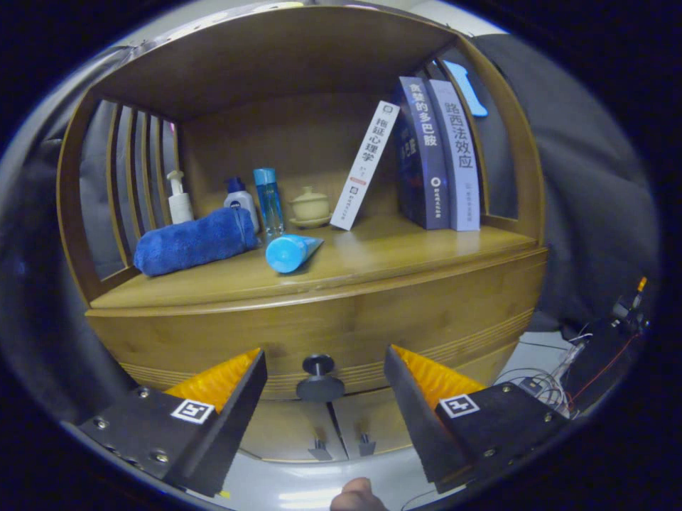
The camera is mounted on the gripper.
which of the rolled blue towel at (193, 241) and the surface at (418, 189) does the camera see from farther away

The surface at (418, 189)

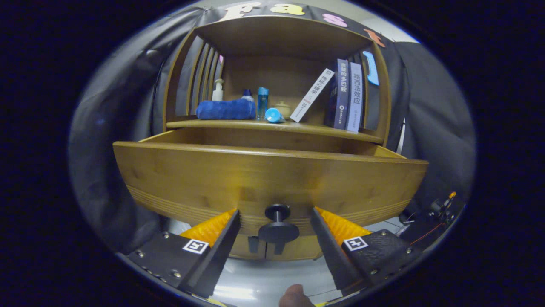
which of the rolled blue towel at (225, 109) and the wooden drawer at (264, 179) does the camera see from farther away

The rolled blue towel

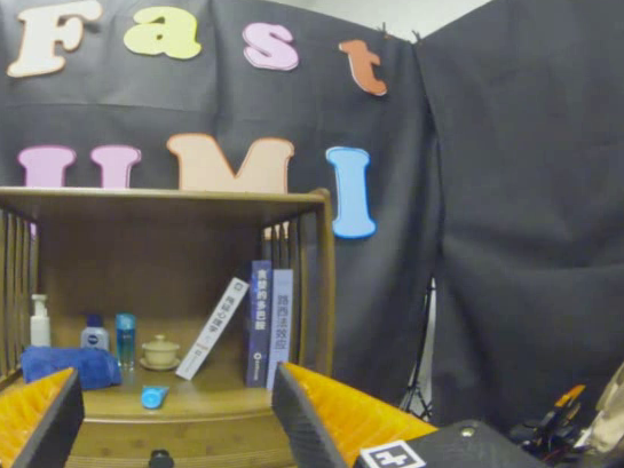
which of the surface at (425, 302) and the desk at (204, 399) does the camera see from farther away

The surface at (425, 302)

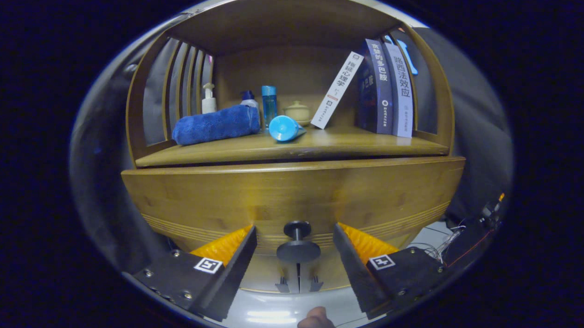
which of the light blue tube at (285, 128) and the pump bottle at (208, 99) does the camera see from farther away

The pump bottle

